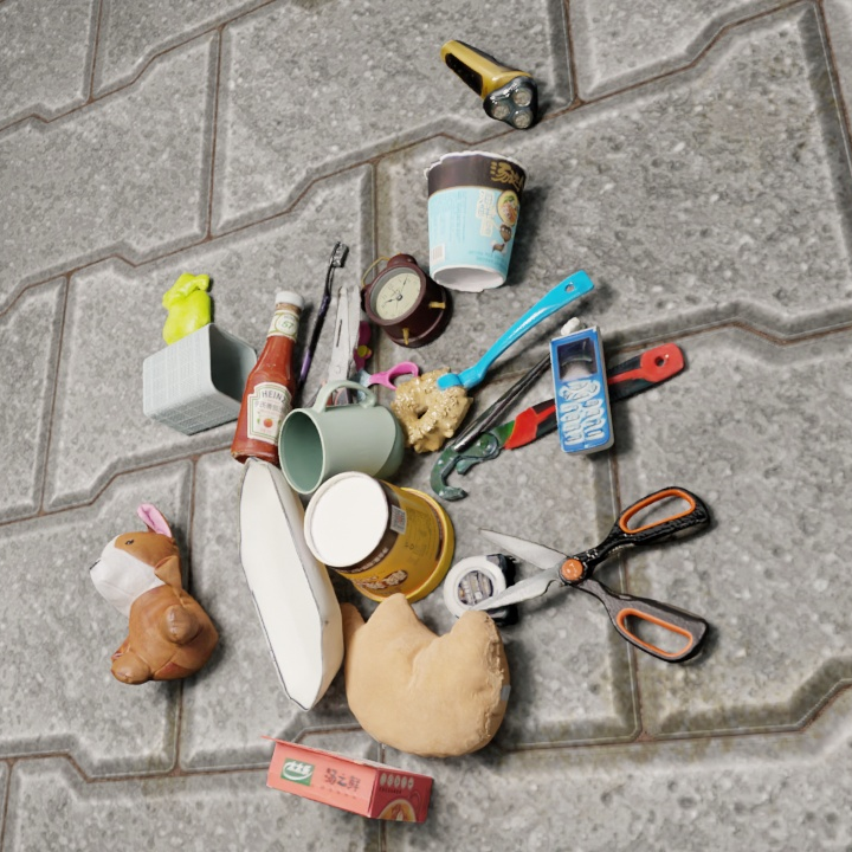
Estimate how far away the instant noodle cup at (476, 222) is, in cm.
113.4
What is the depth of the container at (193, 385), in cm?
126.9
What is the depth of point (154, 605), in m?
1.120
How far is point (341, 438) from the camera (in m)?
1.044
